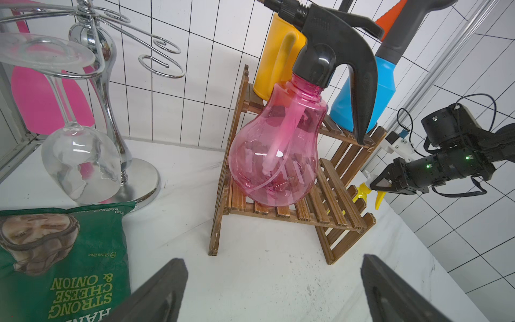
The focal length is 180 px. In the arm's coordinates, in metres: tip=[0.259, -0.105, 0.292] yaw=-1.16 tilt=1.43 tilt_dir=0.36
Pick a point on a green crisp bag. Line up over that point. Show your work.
Green crisp bag: pixel (65, 269)
Spot straight below the gripper: below the picture
Gap right in the picture ≈ -0.190 m
Gap up in the picture ≈ 0.067 m
Picture right, in the arm's axes = (cos(yaw), sin(yaw)) = (cos(-1.16), sin(-1.16)) = (0.399, -0.917)
Picture up, in the arm's axes = (-sin(yaw), cos(yaw)) = (0.917, 0.399)
Move = gap right × picture right + gap up × picture up = -0.190 × (0.399, -0.917) + 0.067 × (0.917, 0.399) = (-0.014, 0.201) m
Goal = tip + move = (0.259, -0.105) + (-0.014, 0.201) = (0.245, 0.096) m
Length of the move = √((-0.014)² + 0.201²) = 0.201 m
Lined up before the move (within 0.02 m)? 0.201 ≥ 0.02, so no
